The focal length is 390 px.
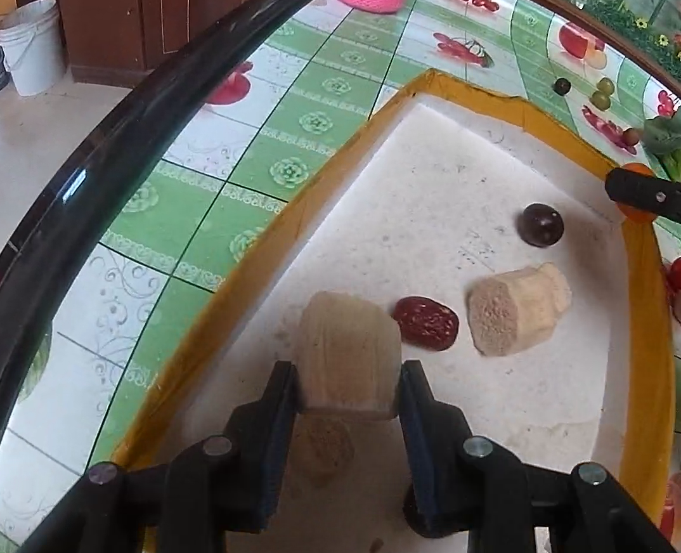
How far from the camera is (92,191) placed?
16.0 cm

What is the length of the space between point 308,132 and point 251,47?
0.344 ft

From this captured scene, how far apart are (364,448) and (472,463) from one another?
0.078 meters

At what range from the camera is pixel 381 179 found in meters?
0.209

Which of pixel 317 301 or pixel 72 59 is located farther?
pixel 72 59

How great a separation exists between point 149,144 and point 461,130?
20.4 cm

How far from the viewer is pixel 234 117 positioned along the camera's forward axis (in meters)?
0.214

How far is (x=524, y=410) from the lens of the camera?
16.1 centimetres

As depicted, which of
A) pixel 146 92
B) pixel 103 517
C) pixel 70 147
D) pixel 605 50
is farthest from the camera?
pixel 70 147

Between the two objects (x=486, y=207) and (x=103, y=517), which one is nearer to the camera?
(x=103, y=517)

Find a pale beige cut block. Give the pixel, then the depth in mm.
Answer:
(349,364), 103 mm

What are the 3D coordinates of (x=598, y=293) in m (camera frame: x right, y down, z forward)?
(0.163, 0.011, 0.208)

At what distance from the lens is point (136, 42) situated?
3.497ft

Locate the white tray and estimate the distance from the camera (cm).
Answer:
[479, 165], 23.8 cm

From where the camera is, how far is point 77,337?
0.439 feet

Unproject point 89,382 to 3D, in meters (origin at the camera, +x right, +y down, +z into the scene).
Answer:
(-0.100, 0.042, 0.127)

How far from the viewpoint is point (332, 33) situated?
11.62 inches

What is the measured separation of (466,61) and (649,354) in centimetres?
30.7

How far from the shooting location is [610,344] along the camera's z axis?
190mm
